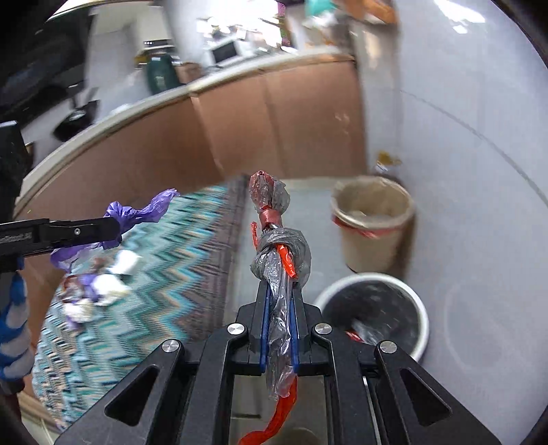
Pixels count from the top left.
Query: Distance from the spot at (325, 198) to the spot at (407, 256)? Give it in cm.
Result: 60.9 cm
Query: Distance from the spot at (188, 153) to the spot at (161, 139)? Give it in cm.
Result: 20.2 cm
Query: Distance from the spot at (421, 79) to the spot at (288, 367)? Give it in cm.
Result: 59.8 cm
Query: Distance to the spot at (407, 256) exceeds distance to the spot at (288, 367) by how much? Give it in cm.
Result: 54.4 cm
